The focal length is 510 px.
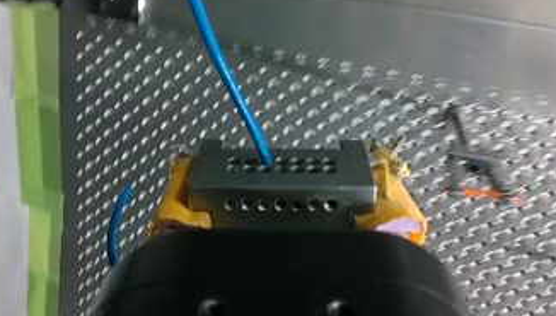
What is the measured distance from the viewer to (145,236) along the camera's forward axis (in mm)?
546

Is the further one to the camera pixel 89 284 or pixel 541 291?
pixel 89 284

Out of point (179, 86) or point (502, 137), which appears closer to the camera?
point (502, 137)

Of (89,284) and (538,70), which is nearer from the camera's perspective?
(538,70)

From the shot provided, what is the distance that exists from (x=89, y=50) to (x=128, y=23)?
5.2cm

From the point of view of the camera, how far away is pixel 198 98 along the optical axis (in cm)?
47.9

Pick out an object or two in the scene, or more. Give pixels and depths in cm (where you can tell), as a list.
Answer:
- blue cable (214, 45)
- perforated worktop (432, 122): 43.9 cm
- connector (280, 169)

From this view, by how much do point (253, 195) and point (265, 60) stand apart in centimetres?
34.3

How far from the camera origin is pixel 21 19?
1.620ft

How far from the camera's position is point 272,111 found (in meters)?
0.467

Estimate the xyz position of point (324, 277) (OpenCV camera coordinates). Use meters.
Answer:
(0.008, 0.019, 0.083)

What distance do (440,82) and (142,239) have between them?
0.340 metres

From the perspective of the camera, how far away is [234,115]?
1.564 ft

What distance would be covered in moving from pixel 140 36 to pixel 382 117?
0.758 ft

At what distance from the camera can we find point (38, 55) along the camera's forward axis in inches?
19.75

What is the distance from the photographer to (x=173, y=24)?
18.12 inches

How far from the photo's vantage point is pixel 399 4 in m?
0.412

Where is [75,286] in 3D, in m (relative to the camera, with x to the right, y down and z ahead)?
(-0.230, 0.146, 0.591)
